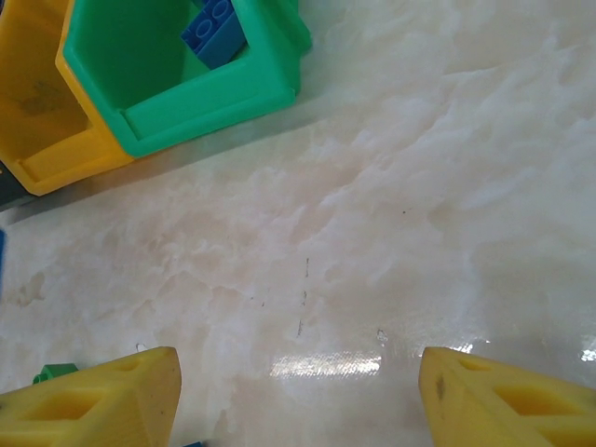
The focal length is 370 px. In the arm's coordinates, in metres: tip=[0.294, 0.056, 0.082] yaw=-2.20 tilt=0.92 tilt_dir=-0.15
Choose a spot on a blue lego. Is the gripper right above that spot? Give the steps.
Blue lego: at (214, 36)
Where the gripper would land: (389, 361)
Offset right in the picture ≈ -0.086 m
Offset up in the picture ≈ 0.192 m
Picture right, in the arm's axes = (cos(yaw), sin(yaw)) = (cos(-2.20), sin(-2.20)) = (-0.589, -0.808)
Picture up, in the arm's axes = (-sin(yaw), cos(yaw)) = (0.808, -0.589)
Move = offset right × picture right + offset up × picture up = -0.086 × (-0.589, -0.808) + 0.192 × (0.808, -0.589) = (0.206, -0.044) m
New position = tip + move = (0.294, 0.056) + (0.206, -0.044) = (0.500, 0.012) m
Length of the move = √(0.206² + (-0.044)²) = 0.211 m
Lined up (within 0.02 m)? 0.211 ≥ 0.02, so no
